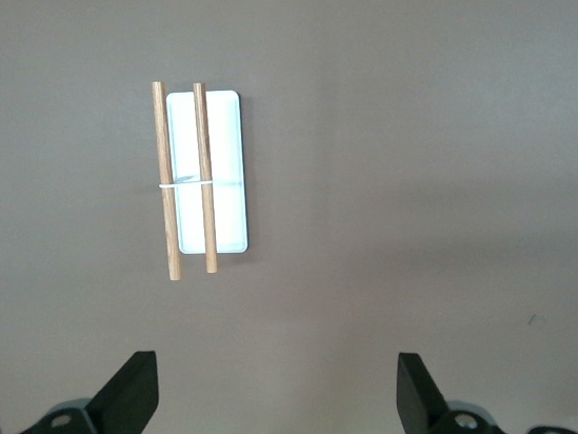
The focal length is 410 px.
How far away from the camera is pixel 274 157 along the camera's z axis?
2.012 feet

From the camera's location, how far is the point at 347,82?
58.9cm

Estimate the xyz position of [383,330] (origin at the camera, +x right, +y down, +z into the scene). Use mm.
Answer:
(152, 182, 647)

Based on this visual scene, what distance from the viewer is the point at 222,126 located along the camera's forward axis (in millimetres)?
606

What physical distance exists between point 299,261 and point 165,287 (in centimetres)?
21.9

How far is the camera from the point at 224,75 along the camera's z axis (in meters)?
0.599

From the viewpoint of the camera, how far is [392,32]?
57.3 cm

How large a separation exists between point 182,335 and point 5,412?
13.80 inches

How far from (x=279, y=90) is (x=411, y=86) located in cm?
19.0

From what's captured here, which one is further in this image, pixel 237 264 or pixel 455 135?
pixel 237 264

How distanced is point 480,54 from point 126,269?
623 millimetres

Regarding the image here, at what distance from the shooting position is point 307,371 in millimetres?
667

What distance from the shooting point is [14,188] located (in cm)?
64.7

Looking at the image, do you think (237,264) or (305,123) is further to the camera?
(237,264)

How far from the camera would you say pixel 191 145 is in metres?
0.611

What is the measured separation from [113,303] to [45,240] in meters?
0.145

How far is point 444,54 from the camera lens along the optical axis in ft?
1.881

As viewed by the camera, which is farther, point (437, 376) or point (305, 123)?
point (437, 376)

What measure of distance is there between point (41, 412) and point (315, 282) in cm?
52.9

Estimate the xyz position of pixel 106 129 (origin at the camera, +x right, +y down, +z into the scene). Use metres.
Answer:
(-0.274, -0.132, 0.623)

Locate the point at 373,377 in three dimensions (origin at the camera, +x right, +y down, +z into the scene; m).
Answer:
(0.139, 0.265, 0.662)
